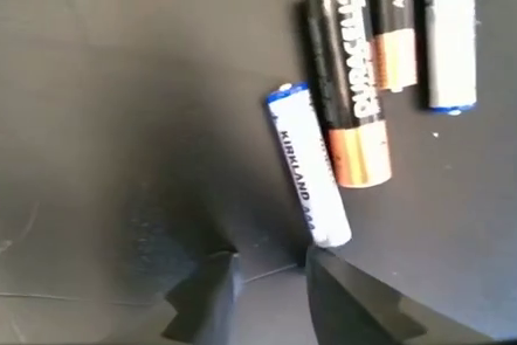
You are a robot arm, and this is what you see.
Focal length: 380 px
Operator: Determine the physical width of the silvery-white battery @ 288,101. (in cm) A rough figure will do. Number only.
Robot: 1
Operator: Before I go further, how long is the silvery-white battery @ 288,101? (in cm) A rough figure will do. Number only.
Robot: 5
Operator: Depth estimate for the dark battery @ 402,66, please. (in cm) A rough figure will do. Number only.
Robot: 9
